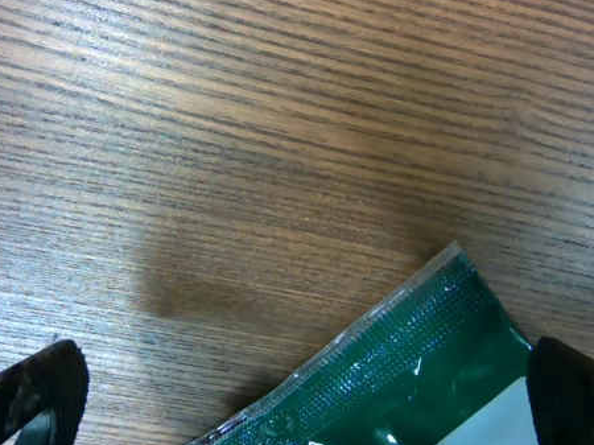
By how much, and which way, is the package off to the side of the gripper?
2.5 cm right
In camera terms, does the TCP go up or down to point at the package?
Down
